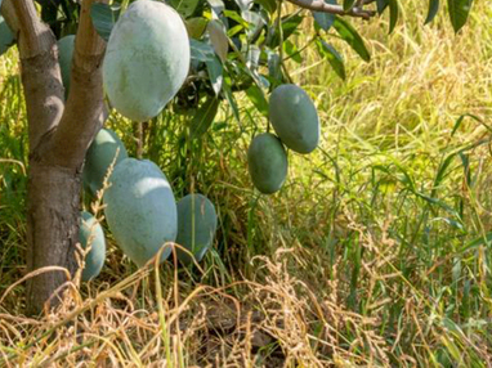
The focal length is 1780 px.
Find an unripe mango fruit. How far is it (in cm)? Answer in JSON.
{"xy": [146, 59], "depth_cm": 170.2}
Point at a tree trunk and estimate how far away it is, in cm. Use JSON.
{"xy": [52, 229], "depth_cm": 239.4}
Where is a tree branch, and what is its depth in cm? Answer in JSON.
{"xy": [88, 40], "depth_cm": 228.8}
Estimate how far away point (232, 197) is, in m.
2.904
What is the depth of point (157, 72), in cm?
170.8
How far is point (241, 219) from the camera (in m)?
2.892
